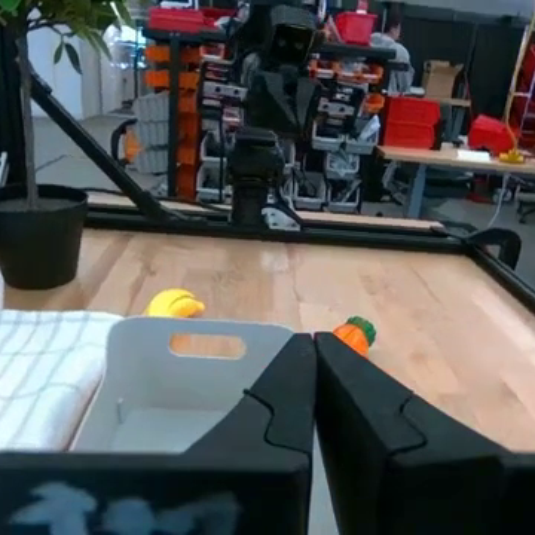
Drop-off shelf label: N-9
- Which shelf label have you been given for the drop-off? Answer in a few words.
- Shelf N-9
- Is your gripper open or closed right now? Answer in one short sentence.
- My gripper looks closed, with its two black fingers together.
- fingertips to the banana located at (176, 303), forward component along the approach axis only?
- Roughly 0.336m
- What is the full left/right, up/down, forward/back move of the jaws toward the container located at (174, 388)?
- Left 0.079m / down 0.159m / forward 0.216m
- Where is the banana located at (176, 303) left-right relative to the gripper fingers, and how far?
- Left 0.097m
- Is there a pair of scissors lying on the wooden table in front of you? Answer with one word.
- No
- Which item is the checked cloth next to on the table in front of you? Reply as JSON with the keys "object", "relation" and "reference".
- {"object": "checked cloth", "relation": "next to", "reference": "white bin"}
